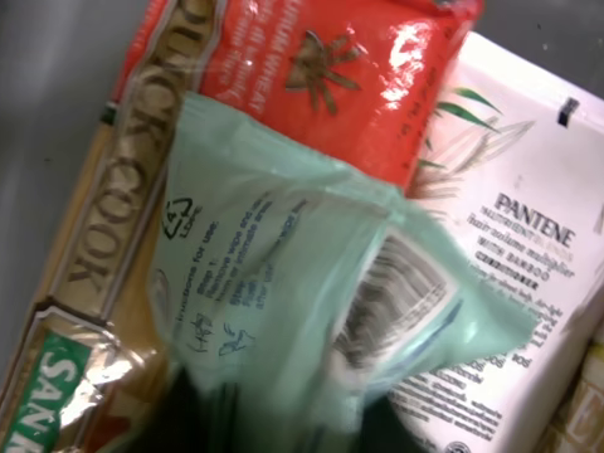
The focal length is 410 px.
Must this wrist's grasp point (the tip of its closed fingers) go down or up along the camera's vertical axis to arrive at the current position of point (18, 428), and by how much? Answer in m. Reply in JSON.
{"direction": "down", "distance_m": 0.018}

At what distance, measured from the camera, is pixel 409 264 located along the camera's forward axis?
0.085 meters

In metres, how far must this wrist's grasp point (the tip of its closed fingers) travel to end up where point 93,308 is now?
0.045

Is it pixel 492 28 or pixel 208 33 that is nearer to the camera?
pixel 208 33

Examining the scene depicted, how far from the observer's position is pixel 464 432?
109mm

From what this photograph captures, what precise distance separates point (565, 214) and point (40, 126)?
0.148 metres

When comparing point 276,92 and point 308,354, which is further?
point 276,92

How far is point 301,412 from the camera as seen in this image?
7.3 centimetres

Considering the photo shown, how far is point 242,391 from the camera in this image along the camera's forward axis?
2.99 inches

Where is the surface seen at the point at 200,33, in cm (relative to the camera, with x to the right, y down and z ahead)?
(-2.4, -4.6, 9.5)

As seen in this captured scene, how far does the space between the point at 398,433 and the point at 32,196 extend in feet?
0.391

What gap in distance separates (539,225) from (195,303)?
0.288ft

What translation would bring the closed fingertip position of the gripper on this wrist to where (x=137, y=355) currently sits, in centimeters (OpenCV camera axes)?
(-3.2, -0.2, 0.4)

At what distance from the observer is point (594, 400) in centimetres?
9.9

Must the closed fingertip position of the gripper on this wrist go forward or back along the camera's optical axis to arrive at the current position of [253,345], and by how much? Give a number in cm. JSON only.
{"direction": "back", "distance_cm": 1.8}

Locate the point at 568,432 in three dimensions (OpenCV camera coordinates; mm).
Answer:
(63, 49, 101)

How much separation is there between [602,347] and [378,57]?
0.291ft

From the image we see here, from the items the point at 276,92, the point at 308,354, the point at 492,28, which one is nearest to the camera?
the point at 308,354

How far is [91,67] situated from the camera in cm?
11.4

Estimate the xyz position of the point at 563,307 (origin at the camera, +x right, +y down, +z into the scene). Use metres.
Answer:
(0.067, 0.021, 0.110)

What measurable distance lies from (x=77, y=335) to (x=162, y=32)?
7.7 cm

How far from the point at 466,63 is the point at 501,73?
10mm

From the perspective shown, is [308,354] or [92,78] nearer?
[308,354]

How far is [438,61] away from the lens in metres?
0.100

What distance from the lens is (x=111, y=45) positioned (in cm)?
11.3

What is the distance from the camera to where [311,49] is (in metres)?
0.096

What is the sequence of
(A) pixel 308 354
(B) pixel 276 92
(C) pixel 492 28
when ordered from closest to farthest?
(A) pixel 308 354
(B) pixel 276 92
(C) pixel 492 28
